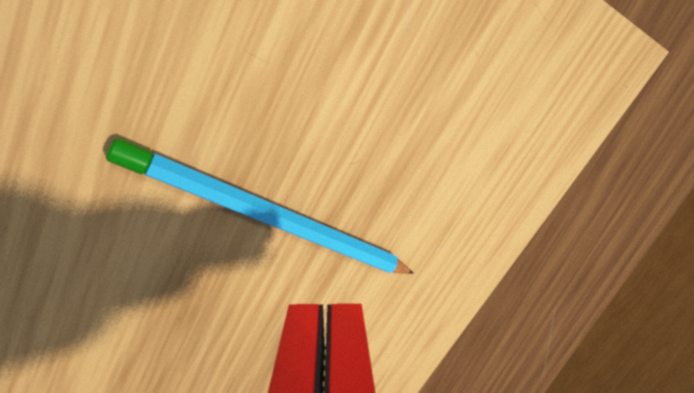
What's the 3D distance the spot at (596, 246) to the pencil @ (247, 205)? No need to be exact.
7 inches
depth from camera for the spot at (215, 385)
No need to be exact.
8 inches
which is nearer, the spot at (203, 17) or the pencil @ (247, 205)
the spot at (203, 17)
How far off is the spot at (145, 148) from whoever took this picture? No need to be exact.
6 inches
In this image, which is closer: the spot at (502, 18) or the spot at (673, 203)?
the spot at (502, 18)
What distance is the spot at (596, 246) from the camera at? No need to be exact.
9 inches
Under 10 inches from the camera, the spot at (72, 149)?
yes
